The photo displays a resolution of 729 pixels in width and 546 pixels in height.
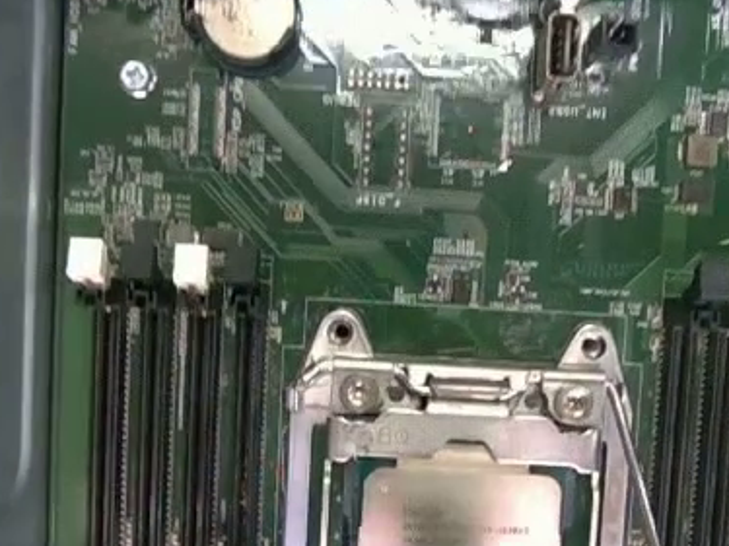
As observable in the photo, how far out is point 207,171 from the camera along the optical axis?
173 mm

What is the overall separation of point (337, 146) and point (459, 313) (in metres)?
0.046

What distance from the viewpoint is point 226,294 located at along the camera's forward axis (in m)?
0.163

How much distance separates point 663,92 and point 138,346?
12.9 cm

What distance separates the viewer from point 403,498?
163mm

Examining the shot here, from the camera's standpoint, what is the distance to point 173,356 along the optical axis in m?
0.170

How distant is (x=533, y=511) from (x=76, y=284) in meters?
0.107

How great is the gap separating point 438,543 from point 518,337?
1.91 inches

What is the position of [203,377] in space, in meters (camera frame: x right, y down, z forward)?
(-0.035, 0.023, 0.169)

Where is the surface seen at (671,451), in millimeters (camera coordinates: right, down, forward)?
(69, 40, 168)

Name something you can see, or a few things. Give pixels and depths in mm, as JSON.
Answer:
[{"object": "cpu", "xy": [455, 529], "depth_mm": 162}, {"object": "green motherboard", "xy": [426, 171], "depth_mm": 172}]

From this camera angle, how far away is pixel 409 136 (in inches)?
6.80

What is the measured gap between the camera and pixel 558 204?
0.172 metres

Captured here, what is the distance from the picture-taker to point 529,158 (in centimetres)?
17.2

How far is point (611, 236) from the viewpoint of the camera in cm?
17.1
